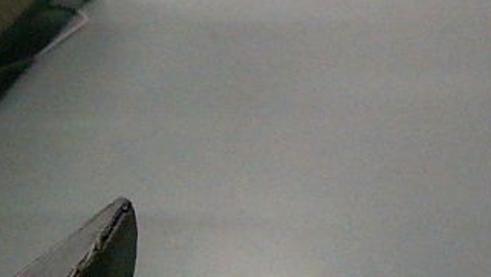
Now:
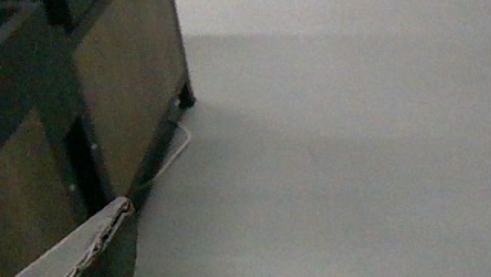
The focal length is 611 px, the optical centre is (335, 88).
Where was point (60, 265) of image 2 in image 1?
on the gripper
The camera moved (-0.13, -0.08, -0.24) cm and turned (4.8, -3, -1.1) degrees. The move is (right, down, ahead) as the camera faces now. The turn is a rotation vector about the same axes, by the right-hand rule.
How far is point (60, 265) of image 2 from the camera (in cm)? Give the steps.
In image 1: it moves with the camera, so can't triangulate
Depth ≈ 8.0 cm
